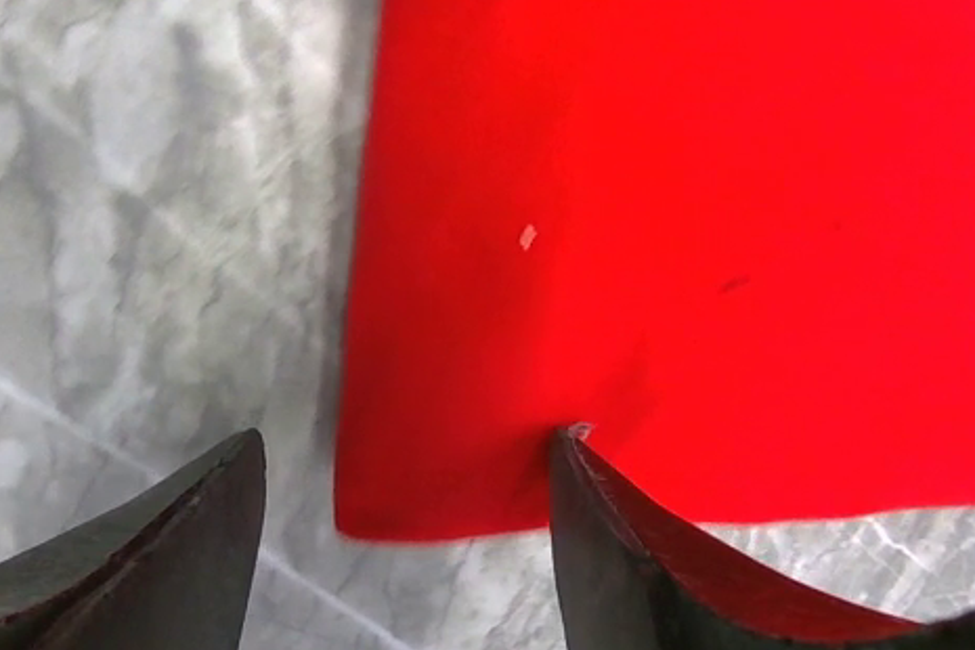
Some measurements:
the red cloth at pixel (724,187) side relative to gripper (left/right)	Right.
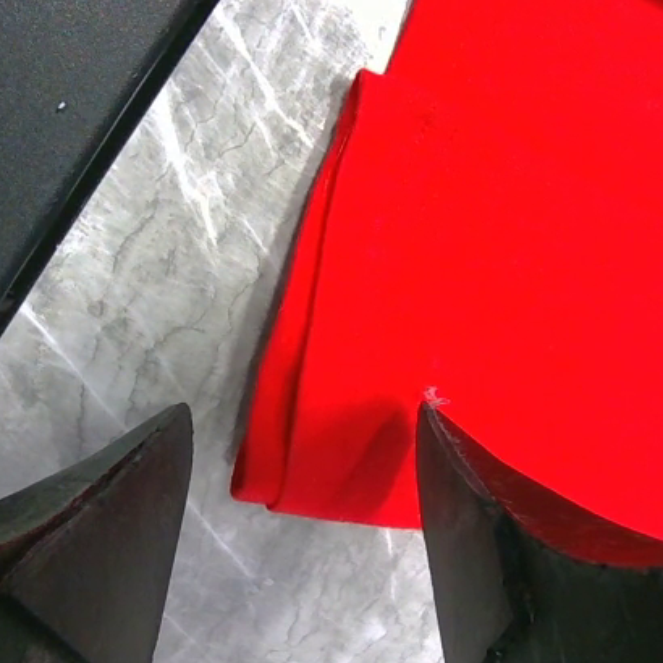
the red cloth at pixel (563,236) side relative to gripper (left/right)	Right.
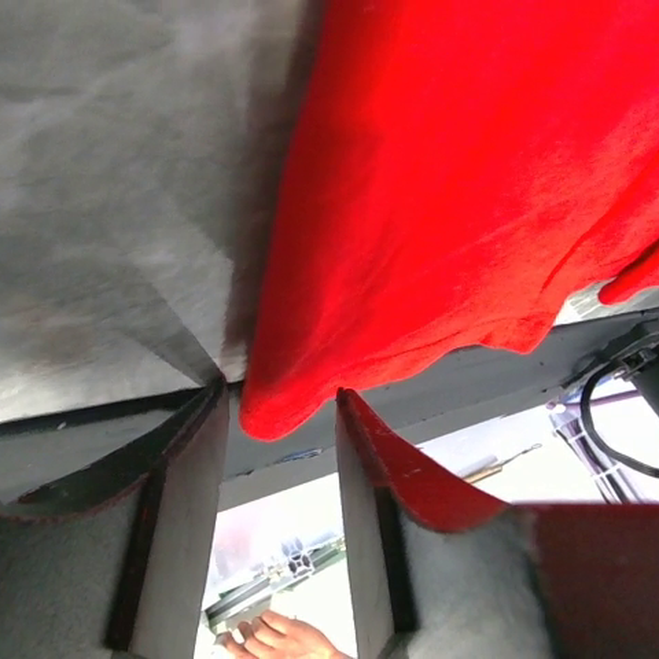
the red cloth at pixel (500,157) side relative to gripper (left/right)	Right.
